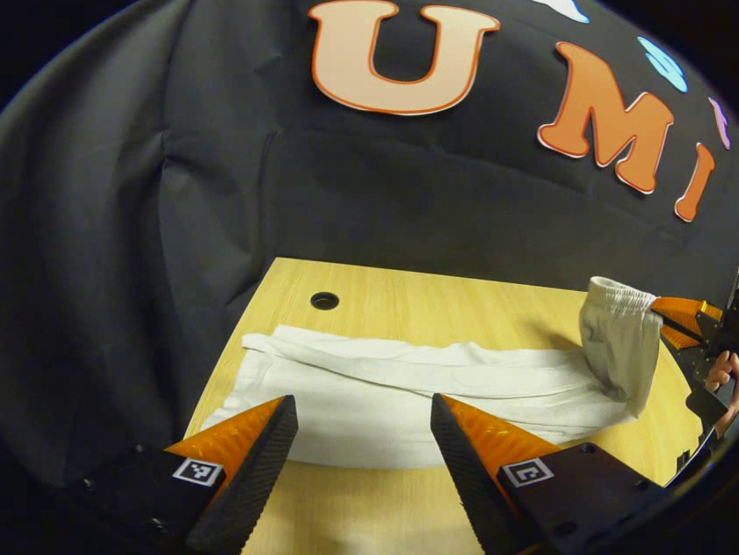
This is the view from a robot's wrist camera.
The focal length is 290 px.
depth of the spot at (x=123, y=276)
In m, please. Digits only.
0.376
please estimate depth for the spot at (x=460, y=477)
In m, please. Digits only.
0.082
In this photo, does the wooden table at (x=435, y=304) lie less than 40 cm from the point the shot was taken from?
no
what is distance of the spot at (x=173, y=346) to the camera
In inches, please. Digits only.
21.7
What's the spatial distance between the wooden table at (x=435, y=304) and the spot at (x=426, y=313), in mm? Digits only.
40
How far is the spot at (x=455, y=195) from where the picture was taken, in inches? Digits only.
20.0
